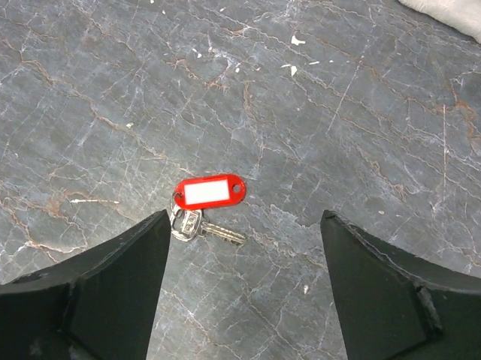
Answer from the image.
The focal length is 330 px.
fingertips to the red tag along approach axis ... 5.4 cm
the small silvery key ahead of fingertips along the approach axis ... 3.4 cm
lateral correction for the small silvery key ... left
lateral move to align with the red tag ... left 2.4 cm
